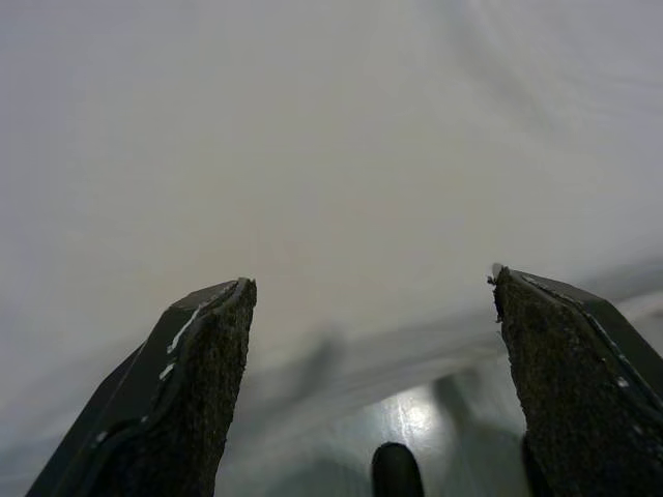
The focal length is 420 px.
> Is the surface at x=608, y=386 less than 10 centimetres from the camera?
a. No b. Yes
b. Yes
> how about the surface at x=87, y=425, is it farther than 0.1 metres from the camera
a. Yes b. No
b. No
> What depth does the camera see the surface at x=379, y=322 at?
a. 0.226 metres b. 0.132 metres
a. 0.226 metres
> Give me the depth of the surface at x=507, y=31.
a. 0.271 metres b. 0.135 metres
a. 0.271 metres
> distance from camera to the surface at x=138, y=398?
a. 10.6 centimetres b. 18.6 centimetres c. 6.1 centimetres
c. 6.1 centimetres
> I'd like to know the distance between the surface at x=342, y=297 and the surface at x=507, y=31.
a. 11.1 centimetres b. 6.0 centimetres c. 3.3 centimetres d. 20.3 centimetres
d. 20.3 centimetres
